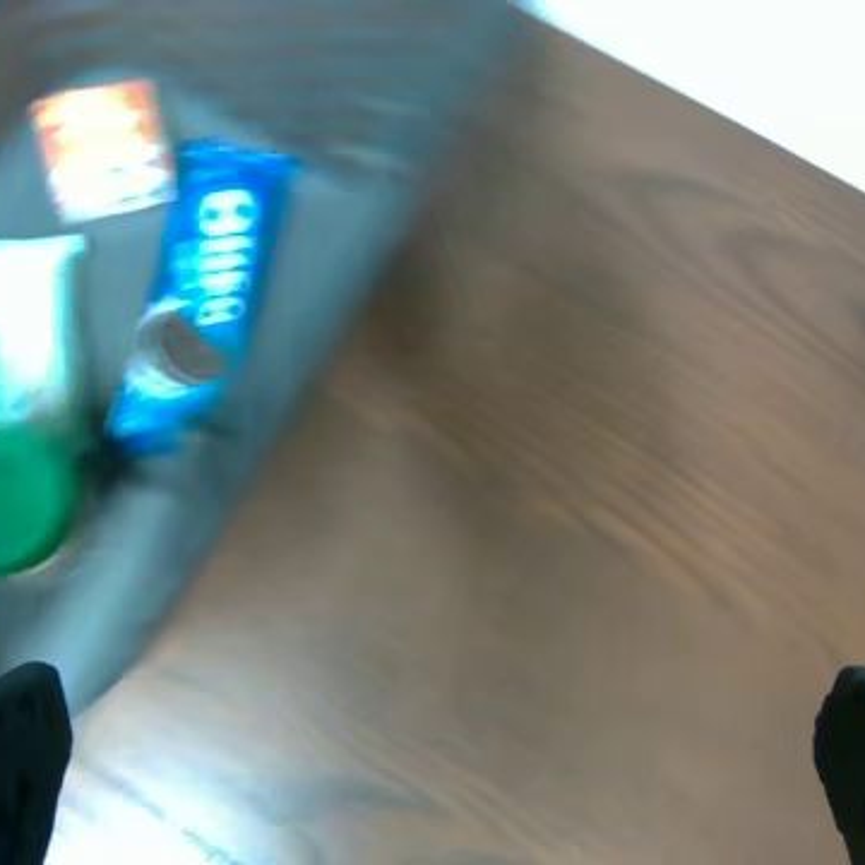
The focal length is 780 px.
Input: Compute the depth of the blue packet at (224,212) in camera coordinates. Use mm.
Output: 463 mm
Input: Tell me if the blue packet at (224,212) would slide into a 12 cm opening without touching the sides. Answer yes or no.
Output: yes
